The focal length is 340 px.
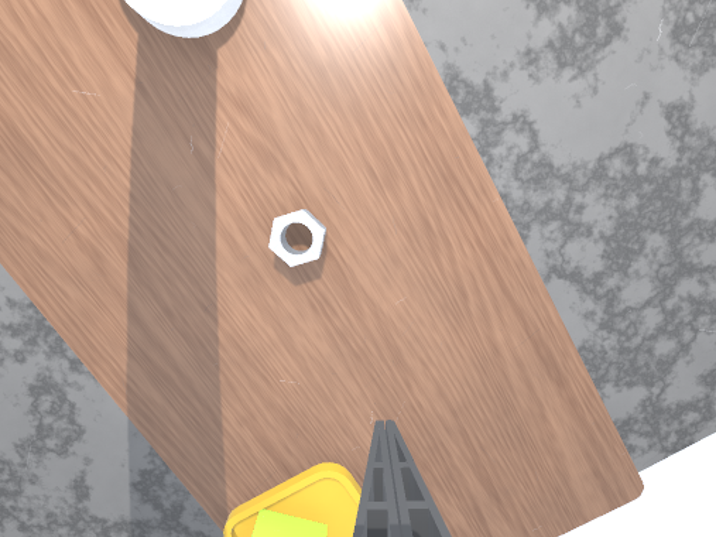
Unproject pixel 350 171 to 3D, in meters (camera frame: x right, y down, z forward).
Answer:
(-0.006, -0.075, 0.266)

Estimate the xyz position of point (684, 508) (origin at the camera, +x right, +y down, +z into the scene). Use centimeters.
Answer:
(103.3, 76.0, 107.8)

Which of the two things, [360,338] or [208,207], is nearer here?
[208,207]

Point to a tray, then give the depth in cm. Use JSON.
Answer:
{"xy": [305, 500], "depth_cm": 32.1}

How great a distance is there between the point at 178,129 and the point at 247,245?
10.0 centimetres

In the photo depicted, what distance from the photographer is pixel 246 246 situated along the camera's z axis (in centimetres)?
27.6

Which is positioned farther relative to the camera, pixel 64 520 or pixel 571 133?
pixel 64 520

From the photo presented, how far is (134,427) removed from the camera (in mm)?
306

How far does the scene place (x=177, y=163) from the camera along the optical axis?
26.3 cm

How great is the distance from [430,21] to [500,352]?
0.268 m

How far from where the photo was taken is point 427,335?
0.294 metres

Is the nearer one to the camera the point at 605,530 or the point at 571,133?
the point at 571,133

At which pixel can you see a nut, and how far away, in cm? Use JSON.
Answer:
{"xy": [284, 246], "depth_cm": 26.1}

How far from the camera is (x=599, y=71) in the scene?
0.840 feet

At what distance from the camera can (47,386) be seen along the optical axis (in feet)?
0.975

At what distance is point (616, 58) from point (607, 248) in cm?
14.3

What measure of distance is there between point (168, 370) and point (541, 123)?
36.8 cm

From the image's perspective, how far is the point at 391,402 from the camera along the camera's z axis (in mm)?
306

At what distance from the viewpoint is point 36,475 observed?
1.030ft
